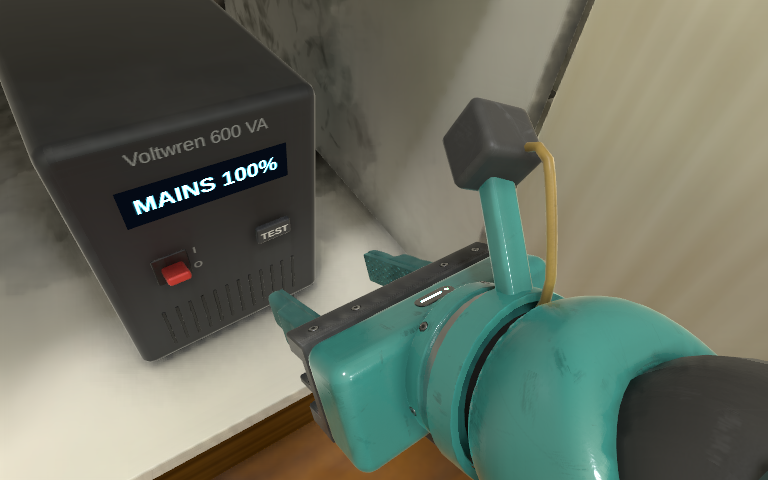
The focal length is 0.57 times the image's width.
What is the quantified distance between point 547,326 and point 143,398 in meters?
0.32

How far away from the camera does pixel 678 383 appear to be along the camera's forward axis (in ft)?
0.33

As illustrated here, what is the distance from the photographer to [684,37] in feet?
0.60

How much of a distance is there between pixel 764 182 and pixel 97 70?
0.33m

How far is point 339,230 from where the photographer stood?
0.47 m

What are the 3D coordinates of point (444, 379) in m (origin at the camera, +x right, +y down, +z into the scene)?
(0.019, 0.044, 0.141)

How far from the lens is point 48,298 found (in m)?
0.38

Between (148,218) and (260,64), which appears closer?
(148,218)

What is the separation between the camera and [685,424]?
92 millimetres

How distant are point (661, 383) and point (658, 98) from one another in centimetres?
14.6

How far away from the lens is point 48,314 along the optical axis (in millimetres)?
366

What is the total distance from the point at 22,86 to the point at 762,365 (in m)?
0.32

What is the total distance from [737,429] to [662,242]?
162 millimetres

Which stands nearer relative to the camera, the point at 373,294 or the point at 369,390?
the point at 369,390

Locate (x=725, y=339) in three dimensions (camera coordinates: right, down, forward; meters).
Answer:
(0.172, 0.050, 0.226)

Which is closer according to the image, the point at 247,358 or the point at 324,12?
the point at 247,358

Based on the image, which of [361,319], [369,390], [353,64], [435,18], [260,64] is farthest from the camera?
[353,64]

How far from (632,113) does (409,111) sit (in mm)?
189

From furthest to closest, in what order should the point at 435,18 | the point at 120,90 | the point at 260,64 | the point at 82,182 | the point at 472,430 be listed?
the point at 435,18, the point at 260,64, the point at 120,90, the point at 82,182, the point at 472,430

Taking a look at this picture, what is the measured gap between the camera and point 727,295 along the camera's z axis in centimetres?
21.6

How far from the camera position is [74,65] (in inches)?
10.01

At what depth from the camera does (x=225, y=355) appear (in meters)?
0.36

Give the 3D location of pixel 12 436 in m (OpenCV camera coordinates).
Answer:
(-0.249, 0.132, 0.301)
